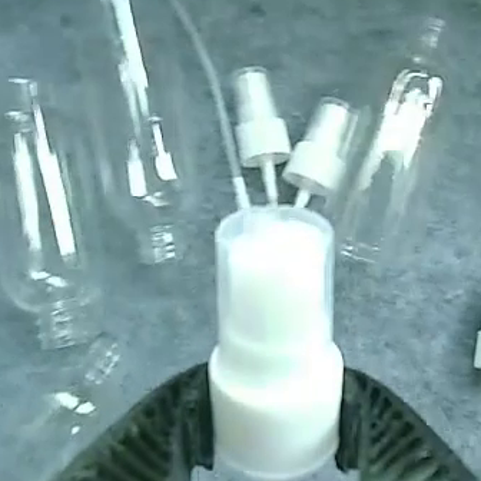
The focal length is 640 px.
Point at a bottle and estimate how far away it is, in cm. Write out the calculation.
Location: (36, 175)
Opposite edges: (22, 79), (57, 347)
Size in the image = sqrt((57 - 22)^2 + (347 - 79)^2) = 270 px
Actual size ≈ 12.2 cm
Distance from the camera = focal length * actual size / size in the image = 640 * 12.2 / 270 = 28.9 cm
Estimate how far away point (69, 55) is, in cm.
29.6
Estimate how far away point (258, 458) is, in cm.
11.3
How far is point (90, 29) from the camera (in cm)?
29.8
